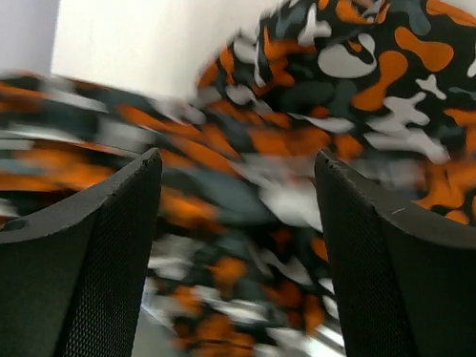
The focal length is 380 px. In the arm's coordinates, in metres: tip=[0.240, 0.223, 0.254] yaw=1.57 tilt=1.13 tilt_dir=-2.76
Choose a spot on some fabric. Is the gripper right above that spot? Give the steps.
Fabric: at (396, 81)
Going straight down, the gripper lands at: (398, 175)
Error right in the picture ≈ 0.015 m
Error up in the picture ≈ 0.076 m
Picture right, in the arm's axes = (cos(yaw), sin(yaw)) = (cos(1.57), sin(1.57)) = (0.001, 1.000)
Picture up, in the arm's axes = (-sin(yaw), cos(yaw)) = (-1.000, 0.001)
Move = error right × picture right + error up × picture up = 0.015 × (0.001, 1.000) + 0.076 × (-1.000, 0.001) = (-0.076, 0.015) m
Goal = tip + move = (0.240, 0.223) + (-0.076, 0.015) = (0.164, 0.238) m
Length of the move = √((-0.076)² + 0.015²) = 0.077 m
Lined up (within 0.02 m)? 0.077 ≥ 0.02, so no
